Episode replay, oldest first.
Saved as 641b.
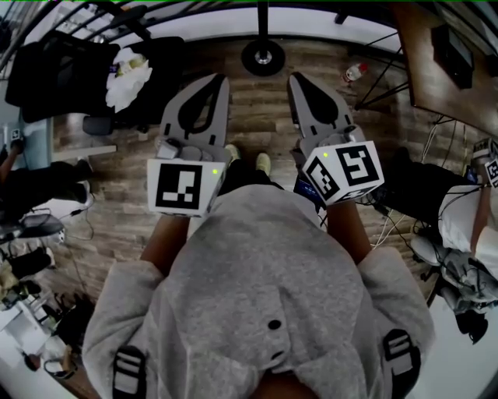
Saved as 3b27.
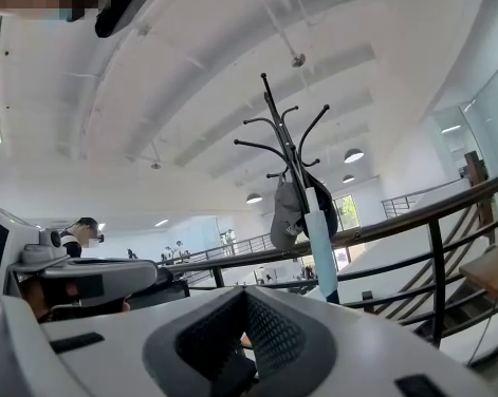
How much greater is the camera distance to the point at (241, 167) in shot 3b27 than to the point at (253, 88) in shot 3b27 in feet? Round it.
8
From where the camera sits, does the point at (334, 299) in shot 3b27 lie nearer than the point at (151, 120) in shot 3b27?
yes
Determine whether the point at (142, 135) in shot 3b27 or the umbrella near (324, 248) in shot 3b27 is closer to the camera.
umbrella near (324, 248) in shot 3b27
